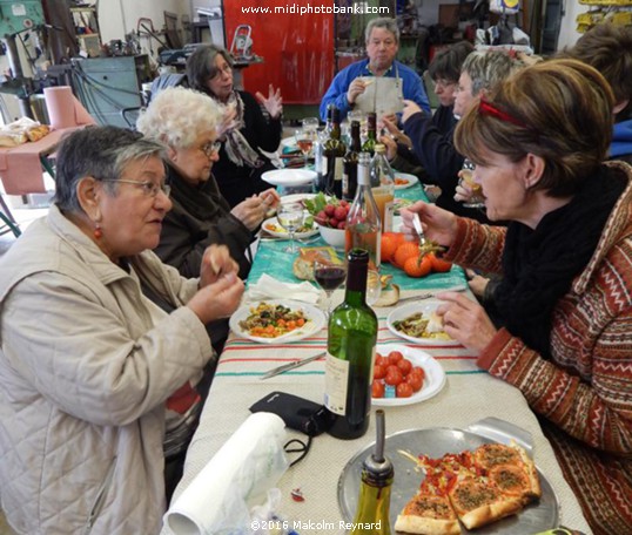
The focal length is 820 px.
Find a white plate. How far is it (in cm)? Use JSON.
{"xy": [287, 338], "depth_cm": 170.8}
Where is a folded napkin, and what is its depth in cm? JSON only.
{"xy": [283, 290], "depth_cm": 191.8}
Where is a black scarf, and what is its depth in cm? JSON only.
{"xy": [550, 259], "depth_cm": 158.2}
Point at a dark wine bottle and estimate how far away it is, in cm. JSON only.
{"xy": [350, 354], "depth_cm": 137.8}
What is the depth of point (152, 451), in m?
1.58
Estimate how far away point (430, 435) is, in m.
1.42
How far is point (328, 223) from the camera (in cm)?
219.9
